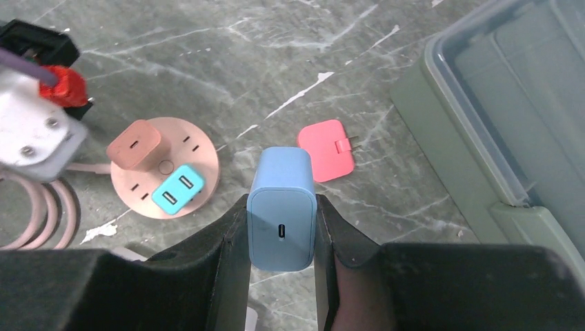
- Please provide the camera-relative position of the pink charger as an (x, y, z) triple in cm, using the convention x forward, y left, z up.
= (33.8, -2.7, 2.7)
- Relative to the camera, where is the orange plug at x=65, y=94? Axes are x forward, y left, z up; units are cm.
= (16.7, 13.1, 3.9)
